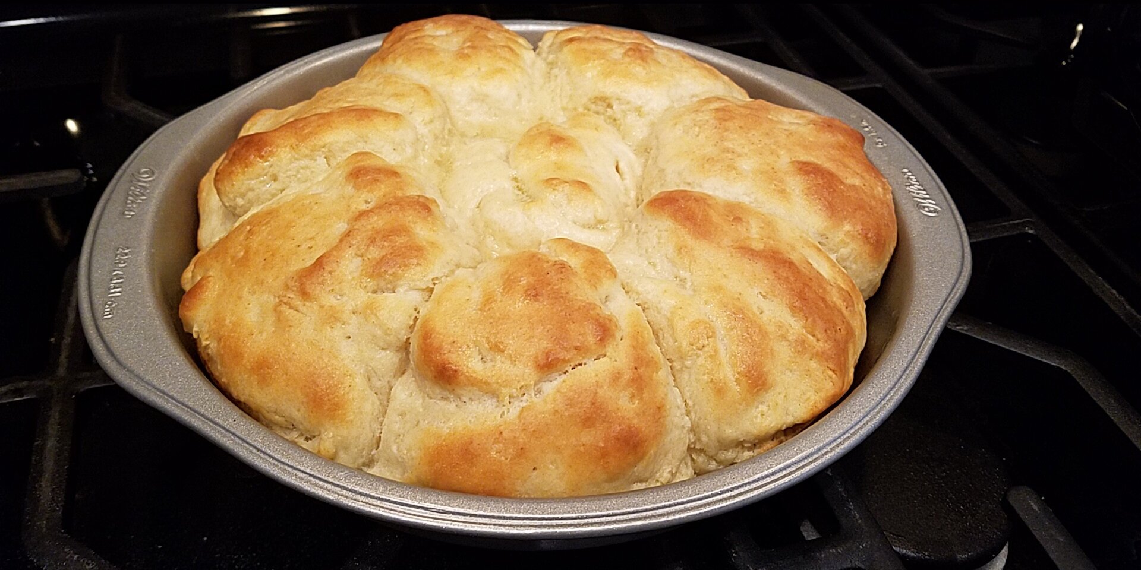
Operator: What's the physical length of the baked biscuit cluster located at [539, 261]? Answer in a sentence.
Robot: The span of the baked biscuit cluster located at [539, 261] along its longest direction is 0.206 m.
Operator: Where along the depth axis is the baked biscuit cluster located at [539, 261], counting from the camera? Answer in a sentence.
Robot: Looking through the camera, the baked biscuit cluster located at [539, 261] is about 0.321 m away.
